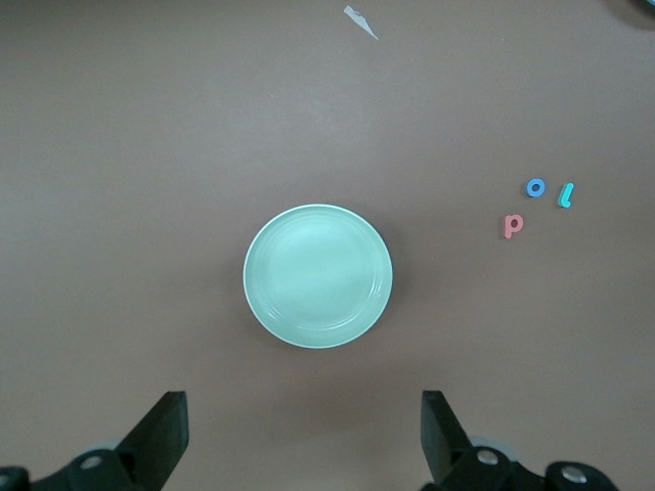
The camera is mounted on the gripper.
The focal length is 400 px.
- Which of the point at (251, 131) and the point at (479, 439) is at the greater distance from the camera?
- The point at (479, 439).
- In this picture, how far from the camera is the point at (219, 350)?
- Close to 22.4 inches.
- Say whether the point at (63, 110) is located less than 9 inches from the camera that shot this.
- No
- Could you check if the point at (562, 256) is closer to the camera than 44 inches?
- Yes
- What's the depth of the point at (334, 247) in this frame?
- It's 21.3 inches away.
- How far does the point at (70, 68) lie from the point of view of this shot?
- Its depth is about 19.4 inches.
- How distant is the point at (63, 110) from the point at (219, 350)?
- 14.8 inches or so.
